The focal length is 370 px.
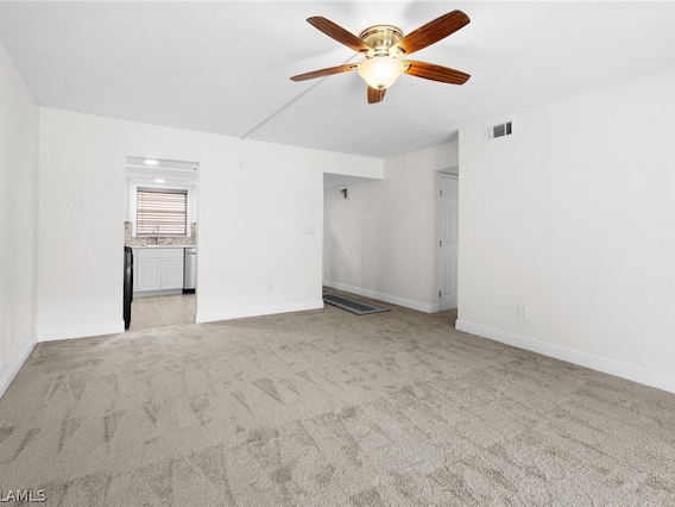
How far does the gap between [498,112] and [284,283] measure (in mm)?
3423

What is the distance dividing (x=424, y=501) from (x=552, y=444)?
0.90 metres

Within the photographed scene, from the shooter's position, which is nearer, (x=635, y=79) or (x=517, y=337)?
(x=635, y=79)

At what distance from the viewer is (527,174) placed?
11.8 ft

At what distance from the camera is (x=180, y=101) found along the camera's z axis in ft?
11.5

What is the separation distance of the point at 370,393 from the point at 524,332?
1.97 metres

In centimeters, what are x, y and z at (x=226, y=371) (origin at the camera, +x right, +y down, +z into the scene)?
(-91, 97, 301)

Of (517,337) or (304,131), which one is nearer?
(517,337)

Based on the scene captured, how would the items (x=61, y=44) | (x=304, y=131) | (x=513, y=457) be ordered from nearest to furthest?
(x=513, y=457) → (x=61, y=44) → (x=304, y=131)

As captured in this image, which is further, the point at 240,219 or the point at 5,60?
the point at 240,219

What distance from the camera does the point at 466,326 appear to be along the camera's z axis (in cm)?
426

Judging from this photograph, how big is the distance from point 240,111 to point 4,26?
1814mm

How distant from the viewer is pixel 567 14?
2.05 meters

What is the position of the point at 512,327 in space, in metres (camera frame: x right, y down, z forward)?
(1.82, 0.77, 3.78)

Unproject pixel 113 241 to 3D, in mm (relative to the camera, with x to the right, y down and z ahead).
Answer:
(-2497, -139, 4120)

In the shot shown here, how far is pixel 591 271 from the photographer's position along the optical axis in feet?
10.3

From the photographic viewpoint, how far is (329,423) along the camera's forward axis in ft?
7.17

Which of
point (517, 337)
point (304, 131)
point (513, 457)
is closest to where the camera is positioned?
point (513, 457)

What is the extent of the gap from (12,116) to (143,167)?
3409mm

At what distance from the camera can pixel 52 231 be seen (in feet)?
12.6

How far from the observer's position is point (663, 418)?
2262 millimetres

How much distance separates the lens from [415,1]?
76.6 inches

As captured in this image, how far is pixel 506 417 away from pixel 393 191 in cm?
421
